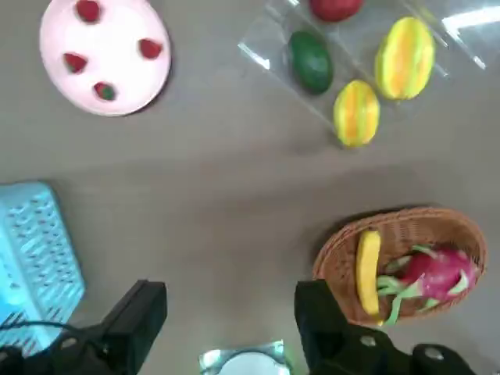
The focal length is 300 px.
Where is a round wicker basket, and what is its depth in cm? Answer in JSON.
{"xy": [403, 228], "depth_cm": 62.3}
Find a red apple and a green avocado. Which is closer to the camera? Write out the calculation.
Red apple: at (339, 12), depth ≈ 36.7 cm
Green avocado: at (311, 62), depth ≈ 44.5 cm
Comparison: 36.7 < 44.5
Closer: red apple
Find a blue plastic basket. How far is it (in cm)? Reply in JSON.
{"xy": [42, 287], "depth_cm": 47.8}
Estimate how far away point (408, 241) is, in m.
0.632
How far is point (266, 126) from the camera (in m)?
0.552
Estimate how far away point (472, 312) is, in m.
0.708
